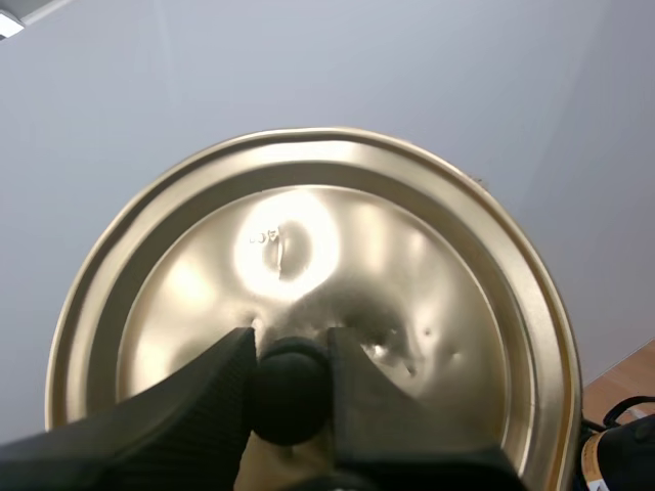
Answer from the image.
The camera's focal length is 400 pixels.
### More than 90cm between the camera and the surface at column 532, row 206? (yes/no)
No

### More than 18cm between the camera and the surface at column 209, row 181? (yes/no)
No

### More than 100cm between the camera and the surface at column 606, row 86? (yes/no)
No

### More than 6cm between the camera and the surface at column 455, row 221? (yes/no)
Yes

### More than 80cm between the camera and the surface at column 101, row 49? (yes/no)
No

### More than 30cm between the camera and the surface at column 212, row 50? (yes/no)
Yes

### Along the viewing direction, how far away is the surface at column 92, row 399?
13.8cm

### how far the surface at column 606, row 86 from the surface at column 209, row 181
57.1cm

